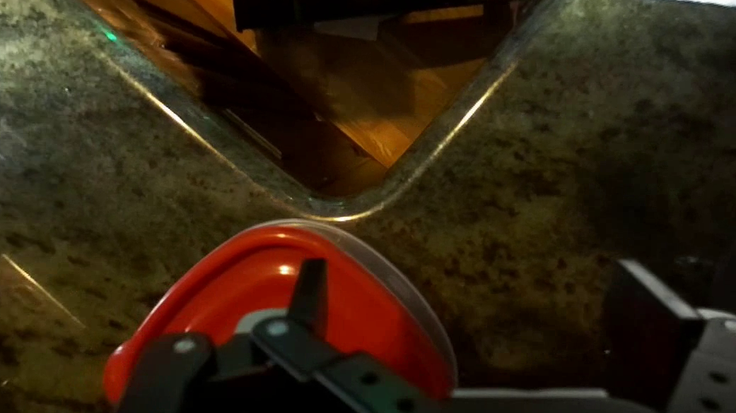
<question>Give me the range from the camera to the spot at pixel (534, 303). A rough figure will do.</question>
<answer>13 in.</answer>
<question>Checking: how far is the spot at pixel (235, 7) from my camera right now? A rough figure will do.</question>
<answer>That's 44 in.</answer>
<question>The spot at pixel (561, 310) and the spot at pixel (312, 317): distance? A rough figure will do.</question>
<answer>I get 10 in.</answer>
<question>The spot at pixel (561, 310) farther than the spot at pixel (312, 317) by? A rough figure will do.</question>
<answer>Something like 8 in.</answer>
